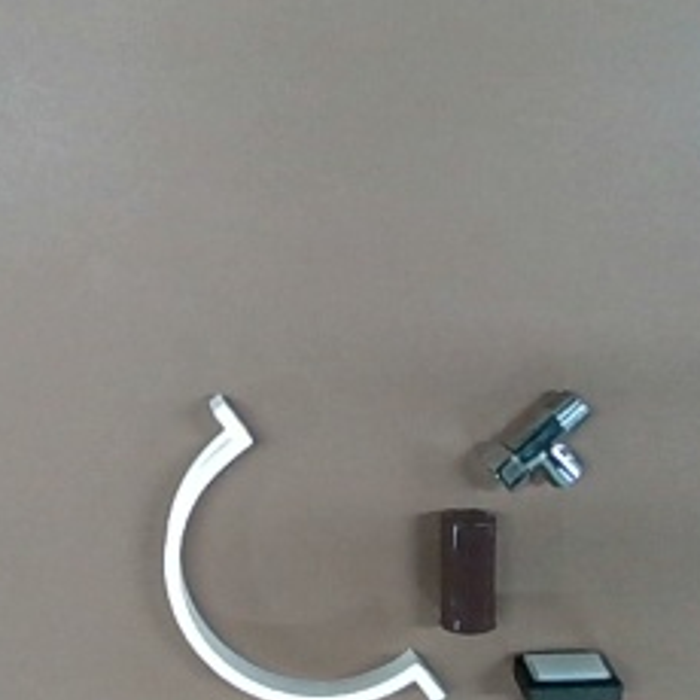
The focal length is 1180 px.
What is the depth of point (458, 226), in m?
0.604
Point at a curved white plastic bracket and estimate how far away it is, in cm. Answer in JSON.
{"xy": [403, 671], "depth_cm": 62.6}
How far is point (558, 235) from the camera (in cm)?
60.5
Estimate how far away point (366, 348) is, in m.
0.614
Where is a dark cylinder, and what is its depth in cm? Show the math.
Position in the image: (464, 525)
Edges: (467, 509), (467, 634)
Span in pixels = 634 - 509 = 125 px
Actual span ≈ 6.6 cm
Distance = focal length * actual span / span in pixels = 1180 * 6.6 / 125 = 62.3 cm
